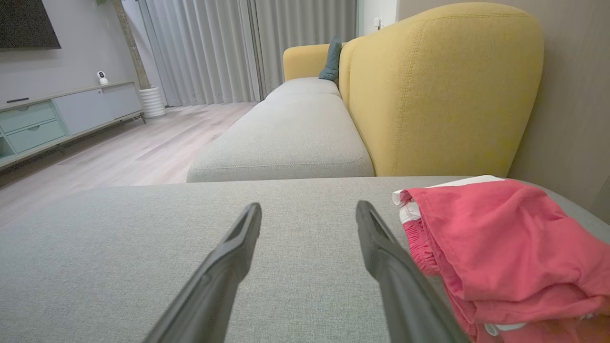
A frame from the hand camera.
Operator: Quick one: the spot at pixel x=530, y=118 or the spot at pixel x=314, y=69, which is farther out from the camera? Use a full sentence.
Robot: Of the spot at pixel x=314, y=69 and the spot at pixel x=530, y=118, the camera is farther from the spot at pixel x=314, y=69.
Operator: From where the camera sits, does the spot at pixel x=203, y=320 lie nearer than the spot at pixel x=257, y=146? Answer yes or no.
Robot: Yes
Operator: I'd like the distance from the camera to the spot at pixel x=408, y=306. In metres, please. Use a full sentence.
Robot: The camera is separated from the spot at pixel x=408, y=306 by 0.064 m.
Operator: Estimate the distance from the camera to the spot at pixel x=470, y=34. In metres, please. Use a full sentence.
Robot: The depth of the spot at pixel x=470, y=34 is 0.435 m.
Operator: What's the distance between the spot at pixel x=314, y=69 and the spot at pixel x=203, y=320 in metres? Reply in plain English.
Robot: Straight-line distance, the spot at pixel x=314, y=69 to the spot at pixel x=203, y=320: 2.903 m.
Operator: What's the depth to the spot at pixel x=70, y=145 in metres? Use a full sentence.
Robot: The camera's distance to the spot at pixel x=70, y=145 comes out to 2.309 m.
